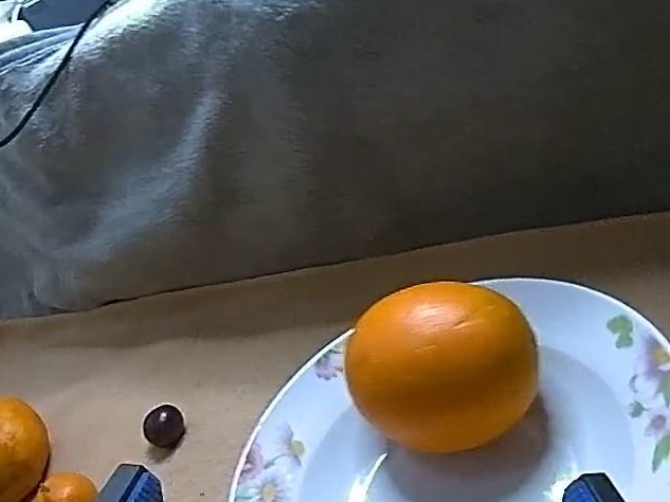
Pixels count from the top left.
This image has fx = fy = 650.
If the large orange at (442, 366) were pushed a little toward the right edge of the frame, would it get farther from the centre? yes
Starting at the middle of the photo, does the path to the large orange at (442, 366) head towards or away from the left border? away from
